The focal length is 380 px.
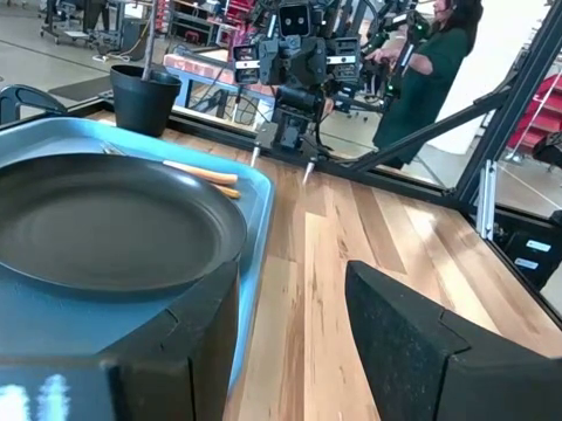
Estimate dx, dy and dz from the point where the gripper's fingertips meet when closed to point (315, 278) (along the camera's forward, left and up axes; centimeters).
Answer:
(30.3, -3.2, -5.4)

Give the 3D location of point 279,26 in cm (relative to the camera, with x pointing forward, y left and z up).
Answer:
(53.8, 0.3, 26.2)

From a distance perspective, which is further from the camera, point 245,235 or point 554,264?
point 554,264

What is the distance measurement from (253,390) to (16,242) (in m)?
0.242

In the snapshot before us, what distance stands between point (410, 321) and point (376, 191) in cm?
69.1

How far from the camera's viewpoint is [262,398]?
10.30 inches

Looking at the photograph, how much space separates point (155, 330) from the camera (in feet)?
0.212

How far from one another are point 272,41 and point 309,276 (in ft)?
1.095

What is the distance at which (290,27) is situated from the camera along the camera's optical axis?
543 millimetres

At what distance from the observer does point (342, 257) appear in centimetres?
46.9

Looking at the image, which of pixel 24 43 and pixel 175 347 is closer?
pixel 175 347

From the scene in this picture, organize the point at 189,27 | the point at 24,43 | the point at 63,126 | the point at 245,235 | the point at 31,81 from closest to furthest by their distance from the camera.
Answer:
the point at 245,235, the point at 63,126, the point at 31,81, the point at 189,27, the point at 24,43

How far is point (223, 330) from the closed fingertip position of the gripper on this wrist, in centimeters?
3.5

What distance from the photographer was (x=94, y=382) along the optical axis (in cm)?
3.5

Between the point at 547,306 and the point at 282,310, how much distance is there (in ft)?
1.246

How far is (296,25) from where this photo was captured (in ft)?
1.773

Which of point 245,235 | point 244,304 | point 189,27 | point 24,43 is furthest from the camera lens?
point 24,43

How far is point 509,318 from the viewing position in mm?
451

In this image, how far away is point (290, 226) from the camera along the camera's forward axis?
0.505 meters

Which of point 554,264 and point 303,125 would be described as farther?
point 554,264

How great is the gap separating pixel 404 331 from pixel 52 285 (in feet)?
0.881

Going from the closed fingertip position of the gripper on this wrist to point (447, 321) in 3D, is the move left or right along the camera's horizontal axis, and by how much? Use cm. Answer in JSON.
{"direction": "right", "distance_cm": 2.7}

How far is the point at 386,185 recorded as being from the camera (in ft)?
2.500

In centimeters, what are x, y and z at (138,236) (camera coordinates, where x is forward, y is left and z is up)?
(38.1, 14.6, -2.7)

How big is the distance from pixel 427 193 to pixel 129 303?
2.096ft

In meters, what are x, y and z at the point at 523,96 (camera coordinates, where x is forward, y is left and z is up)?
(0.672, -0.419, 0.197)

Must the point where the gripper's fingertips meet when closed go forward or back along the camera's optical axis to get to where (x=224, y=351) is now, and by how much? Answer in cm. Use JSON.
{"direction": "back", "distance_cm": 2.8}
